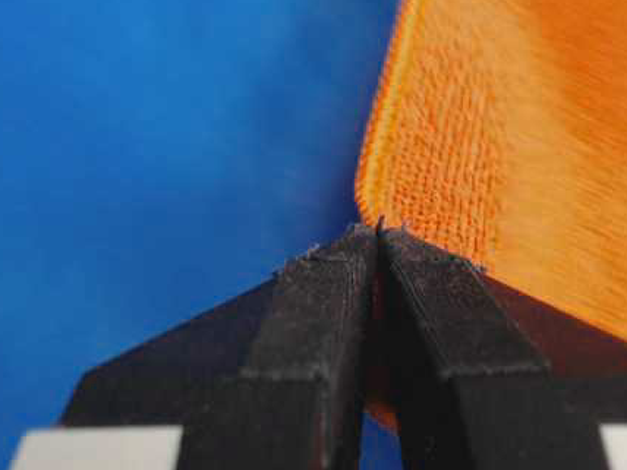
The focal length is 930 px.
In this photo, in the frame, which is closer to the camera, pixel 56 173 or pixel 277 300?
pixel 277 300

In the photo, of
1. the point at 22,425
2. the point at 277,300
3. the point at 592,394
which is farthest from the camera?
the point at 22,425

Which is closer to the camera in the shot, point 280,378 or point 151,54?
point 280,378

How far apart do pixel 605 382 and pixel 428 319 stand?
2.6 cm

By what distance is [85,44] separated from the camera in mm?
253

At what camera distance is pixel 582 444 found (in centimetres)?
6.9

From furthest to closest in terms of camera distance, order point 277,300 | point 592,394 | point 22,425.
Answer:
point 22,425
point 277,300
point 592,394

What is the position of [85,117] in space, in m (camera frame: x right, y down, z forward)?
(-0.060, -0.031, 0.245)

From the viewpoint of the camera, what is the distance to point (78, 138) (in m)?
0.24

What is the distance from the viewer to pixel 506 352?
87 millimetres

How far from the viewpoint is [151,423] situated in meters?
0.07

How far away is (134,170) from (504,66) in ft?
0.32

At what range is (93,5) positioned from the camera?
0.847ft

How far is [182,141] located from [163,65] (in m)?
0.02

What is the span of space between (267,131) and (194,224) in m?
0.03

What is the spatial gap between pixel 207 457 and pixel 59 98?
0.19m

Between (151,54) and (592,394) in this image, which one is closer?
(592,394)

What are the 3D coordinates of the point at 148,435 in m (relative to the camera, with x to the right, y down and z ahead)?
(-0.013, 0.015, 0.073)

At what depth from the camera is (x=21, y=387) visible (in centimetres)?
21.9

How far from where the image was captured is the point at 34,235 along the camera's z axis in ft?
0.76

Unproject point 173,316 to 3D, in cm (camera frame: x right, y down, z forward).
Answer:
(-3.3, 2.0, 22.4)

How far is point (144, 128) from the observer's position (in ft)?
0.80

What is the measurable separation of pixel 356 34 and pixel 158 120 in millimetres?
59
